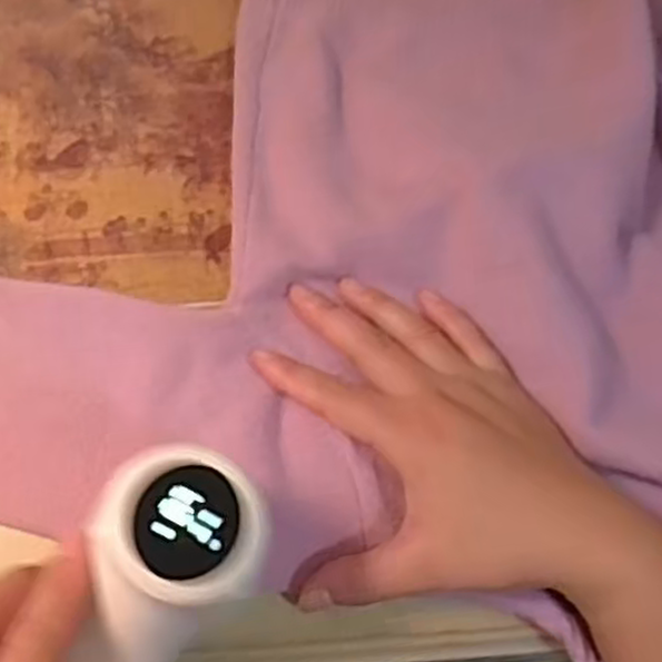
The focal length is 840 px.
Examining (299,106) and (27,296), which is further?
(299,106)

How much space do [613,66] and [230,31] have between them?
7.69 inches

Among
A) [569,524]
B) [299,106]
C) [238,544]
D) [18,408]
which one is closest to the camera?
[238,544]

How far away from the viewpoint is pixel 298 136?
41.9 centimetres

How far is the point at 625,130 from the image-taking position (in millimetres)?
421

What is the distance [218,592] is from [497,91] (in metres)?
0.293

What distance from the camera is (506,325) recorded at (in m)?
0.392

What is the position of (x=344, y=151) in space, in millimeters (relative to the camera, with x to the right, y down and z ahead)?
(5, -87, 415)

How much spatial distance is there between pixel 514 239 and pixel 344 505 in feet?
0.470

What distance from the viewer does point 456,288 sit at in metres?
0.396

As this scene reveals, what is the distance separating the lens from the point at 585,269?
40.4cm

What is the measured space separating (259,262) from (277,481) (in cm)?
10.0

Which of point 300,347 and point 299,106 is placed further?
point 299,106

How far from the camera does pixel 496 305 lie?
1.291 feet

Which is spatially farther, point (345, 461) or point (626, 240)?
point (626, 240)

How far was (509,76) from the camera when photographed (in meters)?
0.443

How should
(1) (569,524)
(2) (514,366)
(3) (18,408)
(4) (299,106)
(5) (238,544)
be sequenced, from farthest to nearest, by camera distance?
(4) (299,106) > (2) (514,366) > (3) (18,408) > (1) (569,524) > (5) (238,544)

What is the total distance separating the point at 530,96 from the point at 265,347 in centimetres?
18.7

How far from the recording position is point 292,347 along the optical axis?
0.378 m

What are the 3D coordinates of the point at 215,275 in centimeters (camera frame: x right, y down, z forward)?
(-5.6, -2.6, 39.7)

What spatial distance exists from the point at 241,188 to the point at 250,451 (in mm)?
128

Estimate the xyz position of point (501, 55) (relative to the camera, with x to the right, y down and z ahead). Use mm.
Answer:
(85, -141, 452)

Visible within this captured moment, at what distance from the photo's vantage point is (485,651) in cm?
35.5
